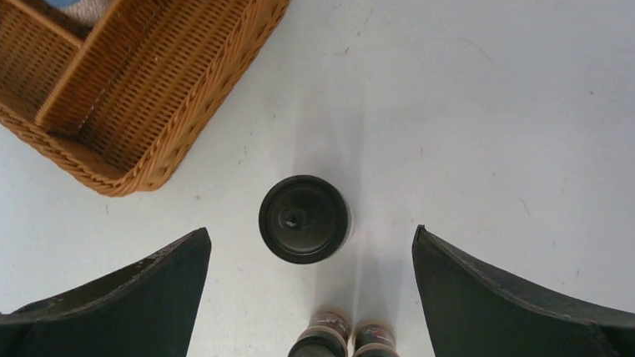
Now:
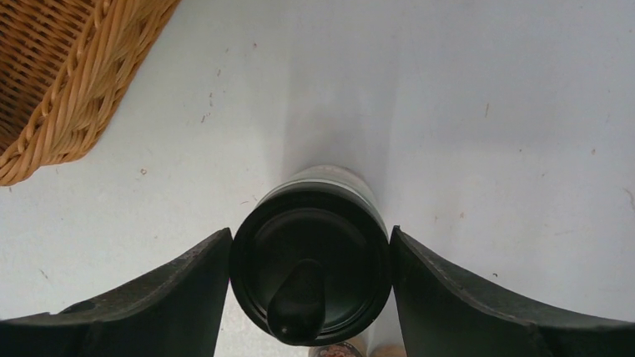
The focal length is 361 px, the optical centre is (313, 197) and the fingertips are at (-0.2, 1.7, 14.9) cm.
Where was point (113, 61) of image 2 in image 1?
[190, 126]
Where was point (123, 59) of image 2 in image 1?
[194, 125]
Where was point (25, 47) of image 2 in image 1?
[133, 121]
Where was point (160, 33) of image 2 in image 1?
[216, 111]
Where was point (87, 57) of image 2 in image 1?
[180, 121]
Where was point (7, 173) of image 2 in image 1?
[124, 188]
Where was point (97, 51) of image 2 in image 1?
[186, 118]
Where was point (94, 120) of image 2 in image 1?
[172, 162]
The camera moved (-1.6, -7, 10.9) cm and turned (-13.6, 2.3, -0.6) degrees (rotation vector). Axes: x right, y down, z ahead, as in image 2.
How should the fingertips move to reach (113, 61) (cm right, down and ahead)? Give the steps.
Same point in image 1: (190, 126)
Lens distortion: small
Without the rotation = (190, 126) rotated by (13.6, -2.3, 0.6) degrees = (164, 27)
Disparity in x = 164 - 113 = 51 px
Pixels from centre = 164 - 313 = -149 px
Depth = (focal length * move right - pixels from centre * move ahead) / disparity = (361 * (-1.6) - (-149) * 10.9) / 51 = (-577.6 - (-1624.1)) / 51 = 1046.5 / 51 = 20.5 cm
Right of the camera: about -11.5 cm
Down from the camera: about -7.8 cm
From the fingertips = (right, down, depth) - fingertips = (-11.5, -7.8, 20.5) - (-0.2, 1.7, 14.9) = (-11.3, -9.5, 5.6) cm
Would the fingertips close on that exact spot? no
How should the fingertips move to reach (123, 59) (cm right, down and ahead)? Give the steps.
Same point in image 1: (194, 125)
Lens distortion: small
Without the rotation = (194, 125) rotated by (13.6, -2.3, 0.6) degrees = (168, 26)
Disparity in x = 168 - 123 = 45 px
Pixels from centre = 168 - 313 = -145 px
Depth = (focal length * move right - pixels from centre * move ahead) / disparity = (361 * (-1.6) - (-145) * 10.9) / 45 = (-577.6 - (-1580.5)) / 45 = 1002.9 / 45 = 22.3 cm
Right of the camera: about -11.9 cm
Down from the camera: about -8.6 cm
From the fingertips = (right, down, depth) - fingertips = (-11.9, -8.6, 22.3) - (-0.2, 1.7, 14.9) = (-11.7, -10.3, 7.4) cm
Would the fingertips close on that exact spot? no
